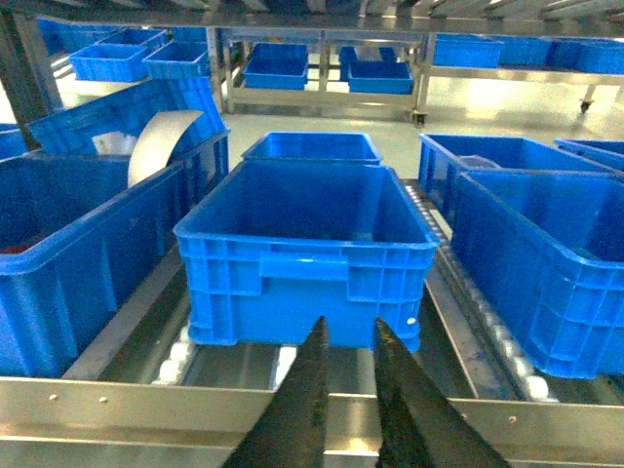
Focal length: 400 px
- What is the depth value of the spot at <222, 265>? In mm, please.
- 477 mm
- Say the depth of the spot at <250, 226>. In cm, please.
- 87.2 cm
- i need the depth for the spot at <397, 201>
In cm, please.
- 68.2 cm
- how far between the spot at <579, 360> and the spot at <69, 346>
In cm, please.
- 62.9 cm
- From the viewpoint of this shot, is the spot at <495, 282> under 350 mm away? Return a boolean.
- false
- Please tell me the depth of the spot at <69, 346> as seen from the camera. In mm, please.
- 475 mm
